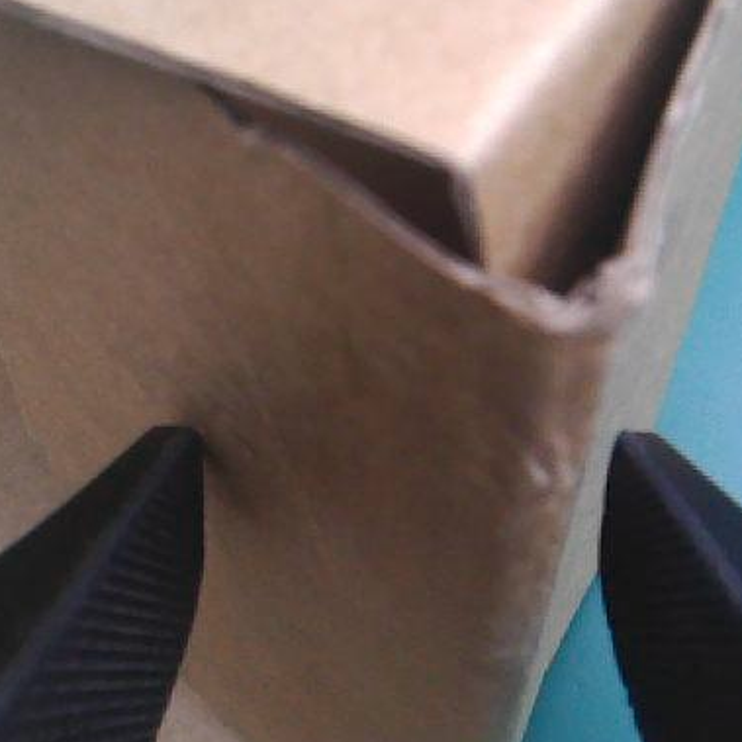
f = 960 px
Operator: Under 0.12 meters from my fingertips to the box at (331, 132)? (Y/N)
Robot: Y.
